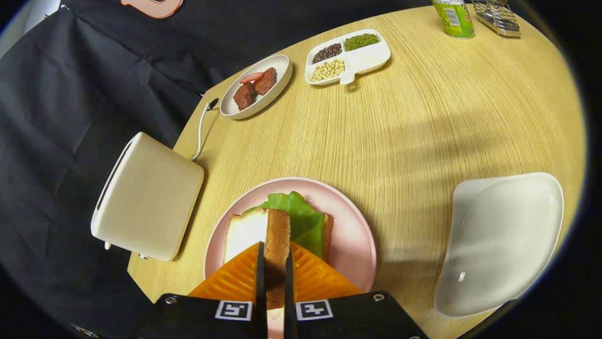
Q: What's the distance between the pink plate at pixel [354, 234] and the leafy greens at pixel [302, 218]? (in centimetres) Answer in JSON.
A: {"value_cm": 5.2}
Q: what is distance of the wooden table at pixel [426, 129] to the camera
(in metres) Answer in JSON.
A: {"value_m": 0.203}
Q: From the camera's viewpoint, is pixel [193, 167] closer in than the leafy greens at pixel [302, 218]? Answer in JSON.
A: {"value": false}
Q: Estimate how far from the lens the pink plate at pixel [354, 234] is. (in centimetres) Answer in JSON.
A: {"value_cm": 18.1}
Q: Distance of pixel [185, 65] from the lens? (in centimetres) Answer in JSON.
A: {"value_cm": 80.1}
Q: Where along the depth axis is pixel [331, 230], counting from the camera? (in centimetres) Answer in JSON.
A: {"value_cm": 19.6}
